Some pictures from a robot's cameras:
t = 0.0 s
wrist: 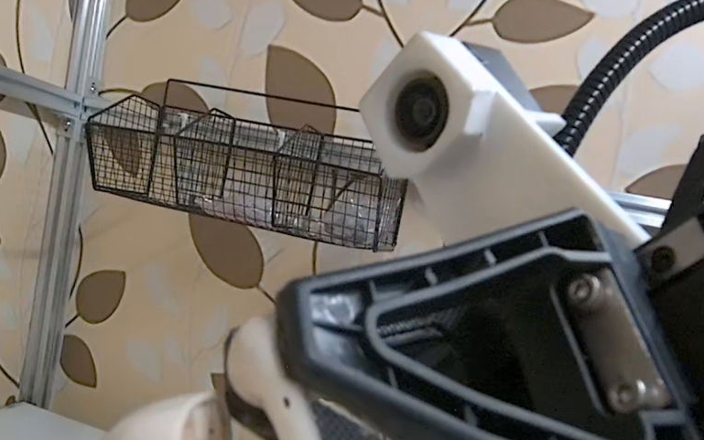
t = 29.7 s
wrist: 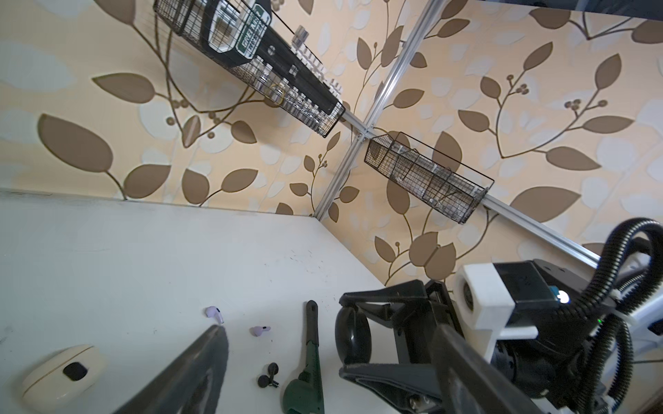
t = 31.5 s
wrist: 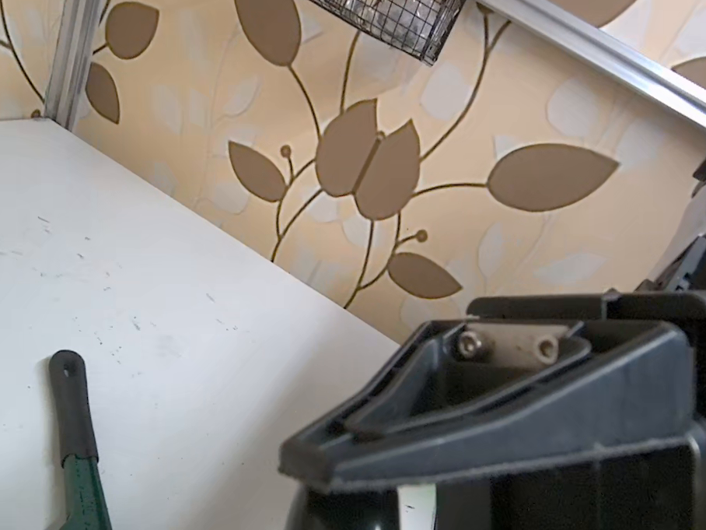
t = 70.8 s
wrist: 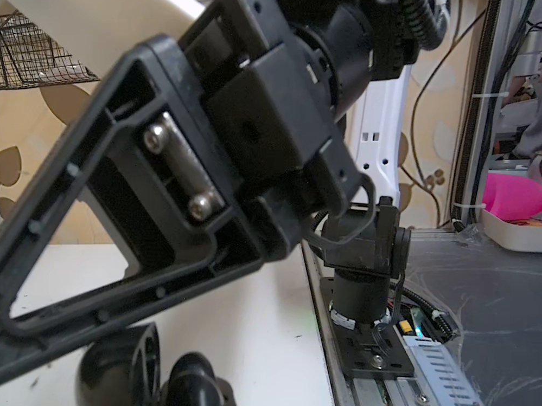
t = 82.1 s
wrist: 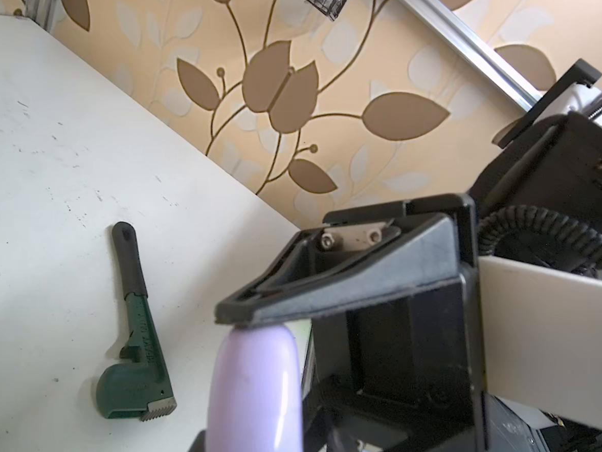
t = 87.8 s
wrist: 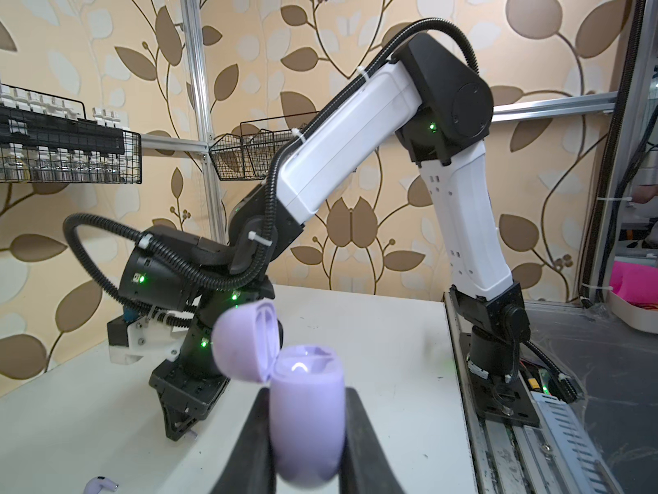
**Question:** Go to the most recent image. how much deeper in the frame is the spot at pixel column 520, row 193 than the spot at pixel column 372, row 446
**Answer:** 60.8cm.

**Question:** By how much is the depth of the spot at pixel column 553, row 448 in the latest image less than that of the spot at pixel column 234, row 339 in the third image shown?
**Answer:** 21.1cm.

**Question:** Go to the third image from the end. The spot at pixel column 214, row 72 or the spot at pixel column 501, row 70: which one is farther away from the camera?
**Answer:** The spot at pixel column 501, row 70.

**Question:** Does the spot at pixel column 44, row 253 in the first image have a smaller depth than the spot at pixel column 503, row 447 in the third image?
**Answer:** No.

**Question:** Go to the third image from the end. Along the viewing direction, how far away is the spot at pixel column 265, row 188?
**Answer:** 10.5cm.

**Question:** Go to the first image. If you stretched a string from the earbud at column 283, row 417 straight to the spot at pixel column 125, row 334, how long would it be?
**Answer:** 86.2cm.

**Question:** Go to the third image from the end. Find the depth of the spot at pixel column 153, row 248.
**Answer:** 11.5cm.

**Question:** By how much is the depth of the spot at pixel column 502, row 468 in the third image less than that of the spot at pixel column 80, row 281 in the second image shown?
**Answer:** 22.7cm.

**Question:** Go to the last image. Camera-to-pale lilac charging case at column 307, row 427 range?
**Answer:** 6.4cm.

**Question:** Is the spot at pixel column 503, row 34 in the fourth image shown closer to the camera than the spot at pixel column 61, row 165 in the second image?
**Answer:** No.

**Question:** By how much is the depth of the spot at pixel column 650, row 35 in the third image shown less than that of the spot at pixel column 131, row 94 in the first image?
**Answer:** 23.2cm.

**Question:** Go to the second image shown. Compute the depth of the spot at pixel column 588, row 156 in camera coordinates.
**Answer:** 60.4cm.

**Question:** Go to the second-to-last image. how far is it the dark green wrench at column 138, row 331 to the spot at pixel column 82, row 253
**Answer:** 11.2cm.

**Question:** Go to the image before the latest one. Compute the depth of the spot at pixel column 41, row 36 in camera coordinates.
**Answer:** 61.0cm.

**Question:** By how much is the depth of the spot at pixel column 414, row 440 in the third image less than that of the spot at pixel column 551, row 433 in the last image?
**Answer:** 27.4cm.

